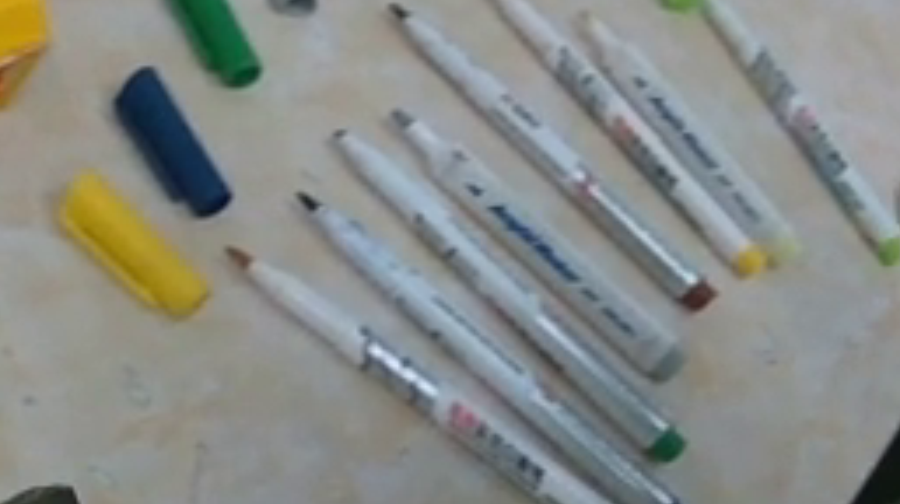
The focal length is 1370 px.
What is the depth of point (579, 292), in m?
0.397
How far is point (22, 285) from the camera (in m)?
0.312
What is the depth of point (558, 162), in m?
0.423
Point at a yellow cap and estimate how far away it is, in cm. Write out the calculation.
Pixel: (96, 218)
Edges: (69, 190), (191, 311)
Apparent span = √((191 − 69)² + (311 − 190)²) = 172 px
Physical span ≈ 4.0 cm
Depth = focal length × physical span / apparent span = 1370 × 4.0 / 172 = 31.9 cm
